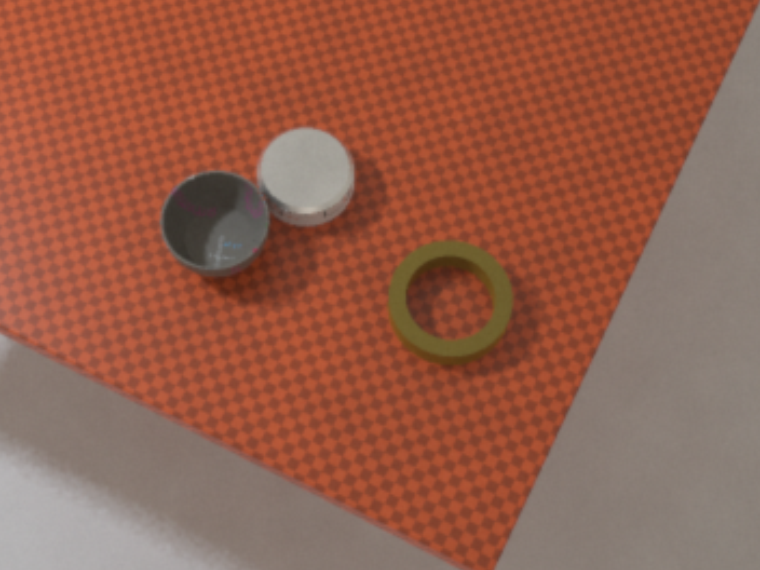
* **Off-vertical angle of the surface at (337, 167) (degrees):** 87
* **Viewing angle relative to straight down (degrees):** 21
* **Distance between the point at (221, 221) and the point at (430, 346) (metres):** 0.219
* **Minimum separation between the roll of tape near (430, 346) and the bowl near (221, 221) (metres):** 0.112
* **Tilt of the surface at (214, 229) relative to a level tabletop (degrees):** 0
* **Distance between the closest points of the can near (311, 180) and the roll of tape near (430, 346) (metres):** 0.076
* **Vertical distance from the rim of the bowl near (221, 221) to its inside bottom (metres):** 0.040
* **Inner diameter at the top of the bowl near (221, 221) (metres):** 0.088
